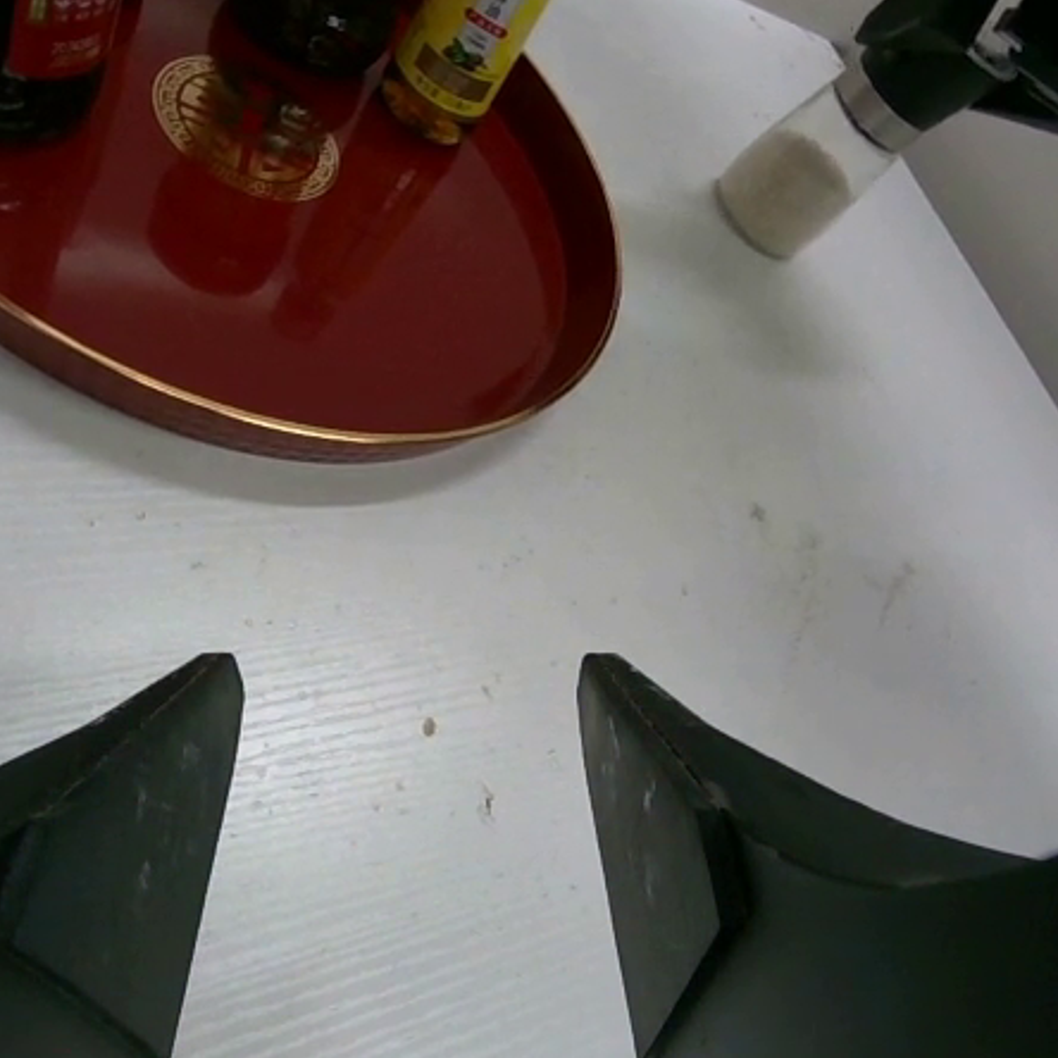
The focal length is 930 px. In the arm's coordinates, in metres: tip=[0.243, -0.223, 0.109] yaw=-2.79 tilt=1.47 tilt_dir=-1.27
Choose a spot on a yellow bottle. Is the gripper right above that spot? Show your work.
Yellow bottle: pixel (465, 34)
Going straight down, the gripper lands at: (211, 835)
Error right in the picture ≈ 0.037 m
Error up in the picture ≈ 0.292 m
Picture right, in the arm's axes = (cos(yaw), sin(yaw)) = (cos(-2.79), sin(-2.79)) = (-0.939, -0.344)
Picture up, in the arm's axes = (-sin(yaw), cos(yaw)) = (0.344, -0.939)
Move = error right × picture right + error up × picture up = 0.037 × (-0.939, -0.344) + 0.292 × (0.344, -0.939) = (0.066, -0.287) m
Goal = tip + move = (0.243, -0.223) + (0.066, -0.287) = (0.309, -0.510) m
Distance to move = √(0.066² + (-0.287)²) = 0.294 m
Lined up (within 0.02 m)? 0.294 ≥ 0.02, so no
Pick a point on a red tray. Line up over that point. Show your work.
Red tray: pixel (353, 294)
Going straight down, the gripper lands at: (211, 835)
Error right in the picture ≈ 0.020 m
Error up in the picture ≈ 0.189 m
Picture right, in the arm's axes = (cos(yaw), sin(yaw)) = (cos(-2.79), sin(-2.79)) = (-0.939, -0.344)
Picture up, in the arm's axes = (-sin(yaw), cos(yaw)) = (0.344, -0.939)
Move = error right × picture right + error up × picture up = 0.020 × (-0.939, -0.344) + 0.189 × (0.344, -0.939) = (0.046, -0.184) m
Goal = tip + move = (0.243, -0.223) + (0.046, -0.184) = (0.289, -0.407) m
Distance to move = √(0.046² + (-0.184)²) = 0.190 m
Already lined up (within 0.02 m)? 0.190 ≥ 0.02, so no
